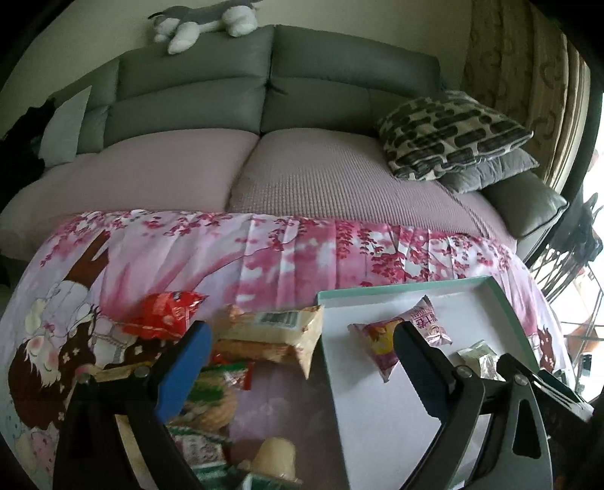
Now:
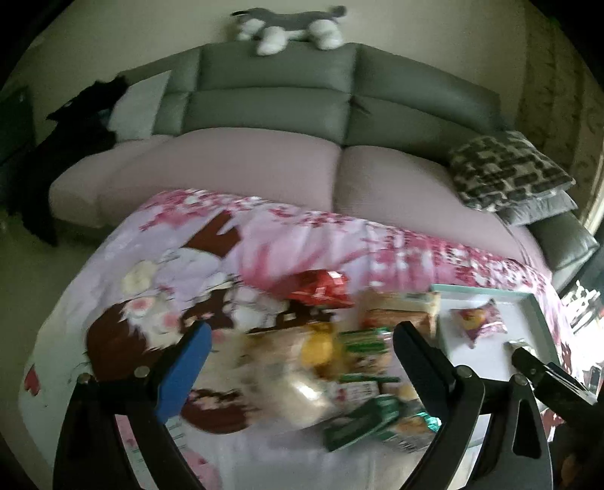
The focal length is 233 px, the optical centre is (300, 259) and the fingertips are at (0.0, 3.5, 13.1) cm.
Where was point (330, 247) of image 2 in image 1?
[193, 257]
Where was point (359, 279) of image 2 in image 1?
[222, 295]
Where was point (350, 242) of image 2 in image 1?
[220, 247]
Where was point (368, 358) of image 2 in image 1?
[195, 411]
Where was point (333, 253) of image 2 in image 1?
[195, 265]
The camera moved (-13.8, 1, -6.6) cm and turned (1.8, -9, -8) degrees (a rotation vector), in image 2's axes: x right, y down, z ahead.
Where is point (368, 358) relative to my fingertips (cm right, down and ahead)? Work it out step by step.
Match in image 1: (195, 411)
Lens distortion: too large to triangulate
Depth by eye ≈ 20.6 cm
Right of the camera ≈ 6.6 cm
Down from the camera ≈ 9.7 cm
Offset = (right, down, depth) - fingertips = (6.6, 9.7, 20.6) - (0.0, 3.5, 13.1) = (6.6, 6.2, 7.5) cm
Between the fingers? no
